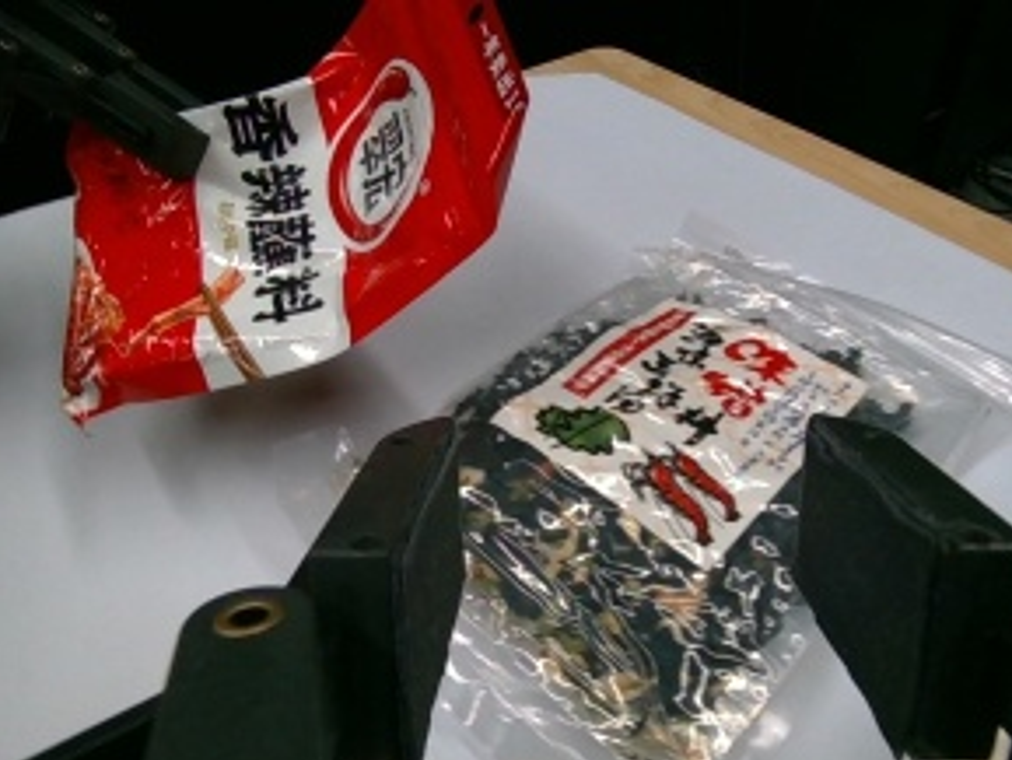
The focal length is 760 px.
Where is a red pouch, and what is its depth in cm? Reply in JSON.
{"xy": [250, 264], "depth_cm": 29.0}
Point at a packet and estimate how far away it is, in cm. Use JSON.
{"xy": [635, 628], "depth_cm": 23.7}
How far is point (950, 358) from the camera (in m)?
0.332
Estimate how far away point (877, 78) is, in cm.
148.9
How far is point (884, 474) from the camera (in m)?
0.085
